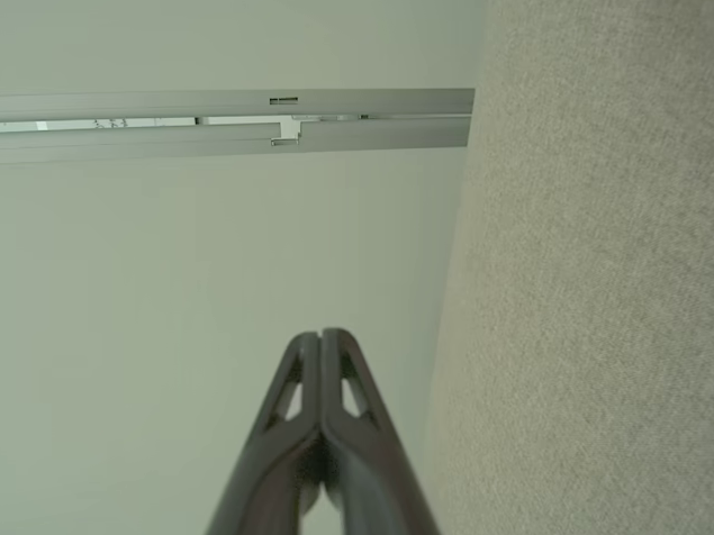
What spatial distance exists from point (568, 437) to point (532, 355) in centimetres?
4.6

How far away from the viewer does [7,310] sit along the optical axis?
0.731 metres

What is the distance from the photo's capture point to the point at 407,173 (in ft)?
2.455

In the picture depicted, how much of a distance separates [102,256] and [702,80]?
2.330ft

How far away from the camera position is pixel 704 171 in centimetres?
17.0

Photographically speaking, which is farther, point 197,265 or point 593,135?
point 197,265

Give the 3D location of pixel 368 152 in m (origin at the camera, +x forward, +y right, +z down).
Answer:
(0.729, 0.014, -0.147)

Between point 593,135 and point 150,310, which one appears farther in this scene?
point 150,310

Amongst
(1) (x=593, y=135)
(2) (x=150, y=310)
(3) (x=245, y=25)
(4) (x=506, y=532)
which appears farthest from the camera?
(2) (x=150, y=310)

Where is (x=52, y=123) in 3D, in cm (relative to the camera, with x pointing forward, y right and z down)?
(65.0, -36.9, -17.6)

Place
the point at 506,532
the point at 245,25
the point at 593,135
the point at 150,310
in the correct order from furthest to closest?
the point at 150,310, the point at 245,25, the point at 506,532, the point at 593,135

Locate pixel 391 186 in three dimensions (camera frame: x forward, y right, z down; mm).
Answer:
(754, 46, -107)

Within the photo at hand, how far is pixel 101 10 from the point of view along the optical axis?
0.616 metres

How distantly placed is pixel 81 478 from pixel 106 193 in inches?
20.03

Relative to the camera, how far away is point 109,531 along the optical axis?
3.078ft

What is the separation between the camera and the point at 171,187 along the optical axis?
0.705 meters

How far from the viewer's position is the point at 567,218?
246mm

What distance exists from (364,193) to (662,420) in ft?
1.942

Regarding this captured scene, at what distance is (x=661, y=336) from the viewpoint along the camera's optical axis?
18.8cm

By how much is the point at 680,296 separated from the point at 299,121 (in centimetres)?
57.9

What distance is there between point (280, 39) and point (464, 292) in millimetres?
425

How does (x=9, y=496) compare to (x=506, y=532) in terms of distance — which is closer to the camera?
(x=506, y=532)

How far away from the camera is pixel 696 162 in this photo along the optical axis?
174mm
